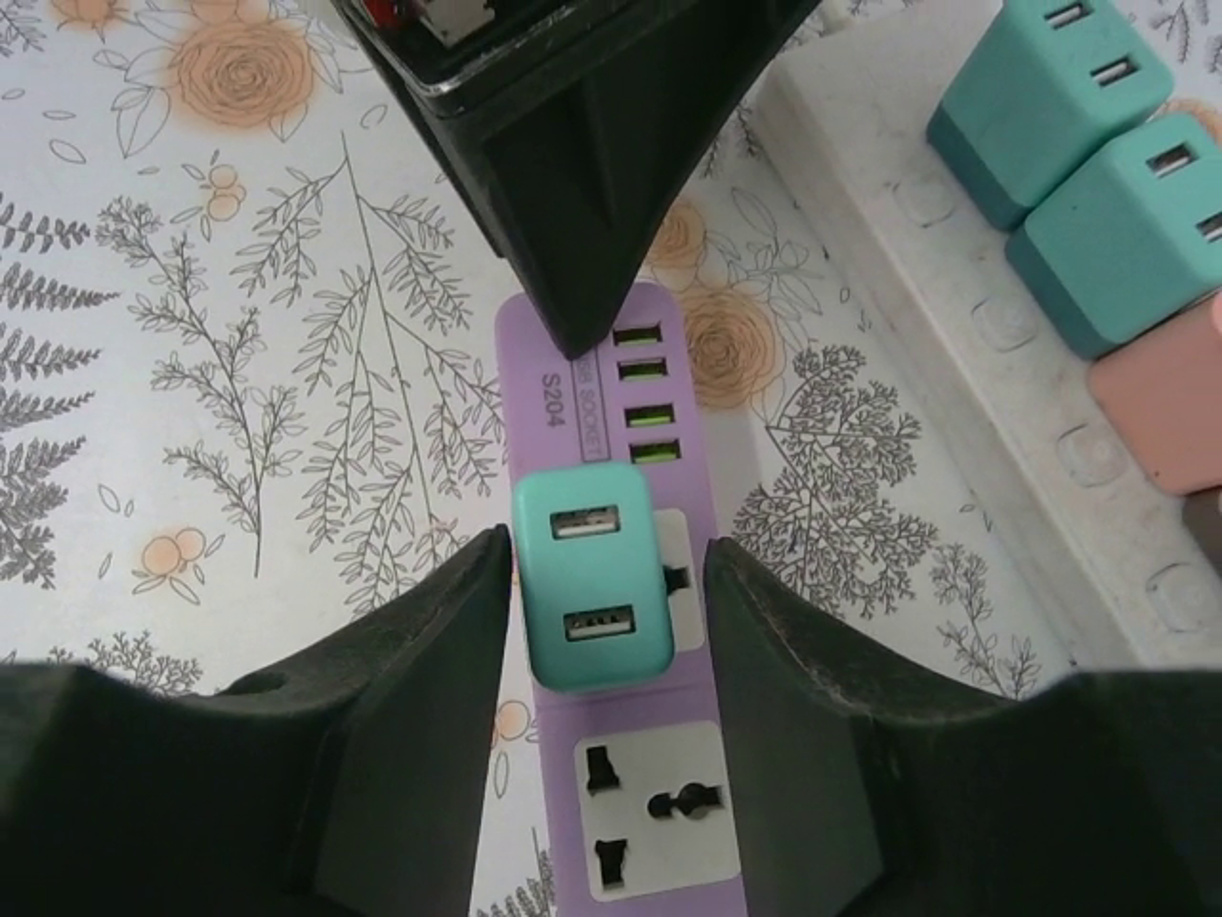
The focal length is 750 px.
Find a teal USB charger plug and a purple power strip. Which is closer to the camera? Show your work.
Teal USB charger plug: pixel (596, 606), depth ≈ 13.1 cm
Purple power strip: pixel (566, 405), depth ≈ 18.8 cm
Comparison: 13.1 < 18.8
Answer: teal USB charger plug
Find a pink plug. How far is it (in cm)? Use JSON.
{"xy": [1156, 386], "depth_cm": 18.3}
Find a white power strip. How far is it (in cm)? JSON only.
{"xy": [1100, 545], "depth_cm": 19.3}
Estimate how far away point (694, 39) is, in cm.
13.9
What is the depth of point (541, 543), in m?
0.13
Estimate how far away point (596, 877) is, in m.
0.16
